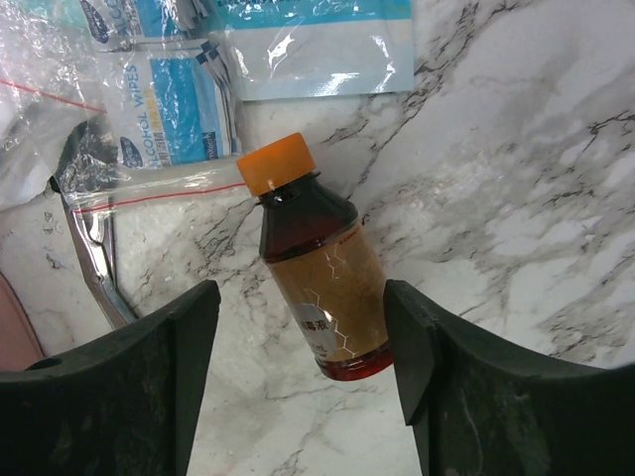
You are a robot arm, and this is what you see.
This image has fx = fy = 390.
Length of the orange cap (longest side)?
26 mm
How wide is the orange cap, for grasping purposes?
15 mm
How far away does the orange cap sit from the point where this was shot?
141 mm
Depth to the blue packet, please.
155 mm
